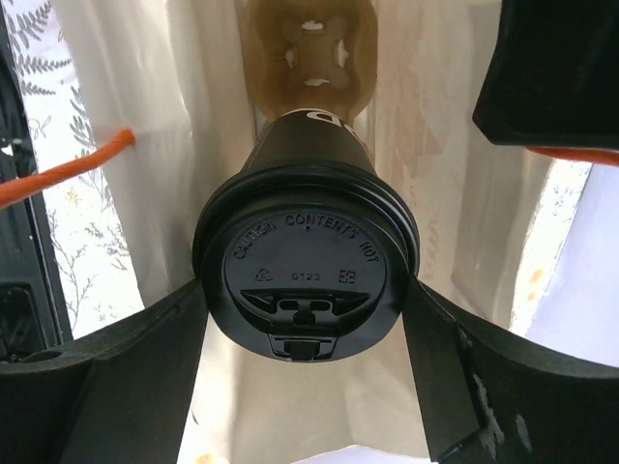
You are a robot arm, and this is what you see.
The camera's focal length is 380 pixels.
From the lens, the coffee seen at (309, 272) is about 13.5 cm away.
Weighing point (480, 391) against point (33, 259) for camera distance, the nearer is point (480, 391).
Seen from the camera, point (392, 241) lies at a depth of 12.8 cm.
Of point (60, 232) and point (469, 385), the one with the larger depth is point (60, 232).
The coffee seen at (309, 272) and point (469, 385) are 6.5 cm apart.
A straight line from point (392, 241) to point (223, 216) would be 5.7 cm long.
